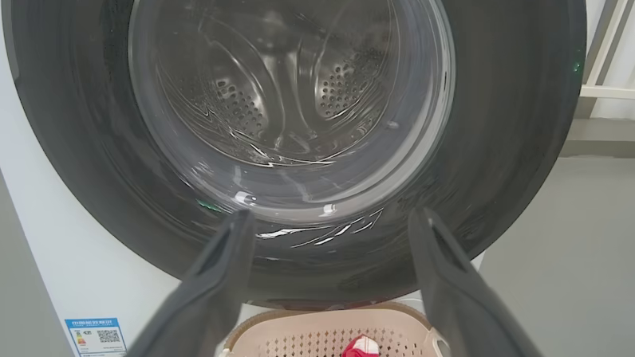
| depth to the point at (392,349) | 60.1 centimeters |
| the point at (157,52) camera range | 39.3 centimeters |
| the point at (544,3) camera depth | 33.9 centimeters |
| the point at (382,337)-the point at (131,111) closer to camera | The point at (131,111) |
| depth excess of the point at (506,256) over the point at (323,351) | 37.1 centimeters |
